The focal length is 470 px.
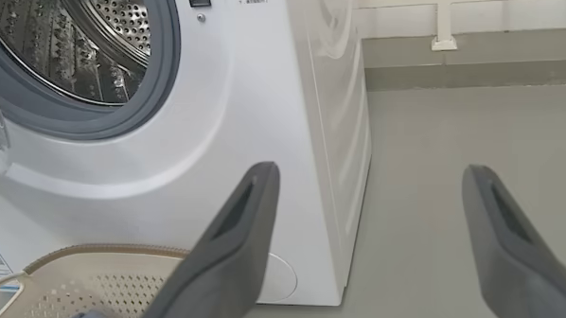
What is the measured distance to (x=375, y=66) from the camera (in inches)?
45.49

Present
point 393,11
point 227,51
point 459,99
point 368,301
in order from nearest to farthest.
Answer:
point 227,51
point 368,301
point 459,99
point 393,11

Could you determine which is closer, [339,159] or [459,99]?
[339,159]

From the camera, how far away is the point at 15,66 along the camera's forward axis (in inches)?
24.17

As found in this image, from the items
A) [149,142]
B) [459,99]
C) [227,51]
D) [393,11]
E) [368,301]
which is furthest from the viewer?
[393,11]

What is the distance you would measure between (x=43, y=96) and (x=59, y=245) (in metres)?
0.211

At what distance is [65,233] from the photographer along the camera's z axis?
682mm

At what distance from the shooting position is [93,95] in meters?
0.610

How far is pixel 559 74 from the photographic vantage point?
104.4 cm

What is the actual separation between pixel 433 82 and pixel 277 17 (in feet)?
2.694

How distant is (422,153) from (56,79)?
641 mm

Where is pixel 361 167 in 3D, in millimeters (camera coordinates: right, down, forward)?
(133, 16, 808)

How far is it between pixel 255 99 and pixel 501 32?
40.24 inches

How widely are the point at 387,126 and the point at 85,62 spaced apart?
0.642 metres

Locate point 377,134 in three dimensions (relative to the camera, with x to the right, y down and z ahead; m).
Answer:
(0.205, -0.051, 1.019)

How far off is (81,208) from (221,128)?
9.56 inches

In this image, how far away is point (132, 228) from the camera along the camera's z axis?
0.645m

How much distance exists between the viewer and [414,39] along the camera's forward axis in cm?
125.5

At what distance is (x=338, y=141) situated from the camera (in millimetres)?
622

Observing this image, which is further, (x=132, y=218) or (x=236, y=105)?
(x=132, y=218)

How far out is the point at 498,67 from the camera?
1.086 meters

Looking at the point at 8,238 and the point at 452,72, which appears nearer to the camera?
the point at 8,238

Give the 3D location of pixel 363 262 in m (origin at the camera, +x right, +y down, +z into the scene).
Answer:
(0.122, 0.154, 0.719)
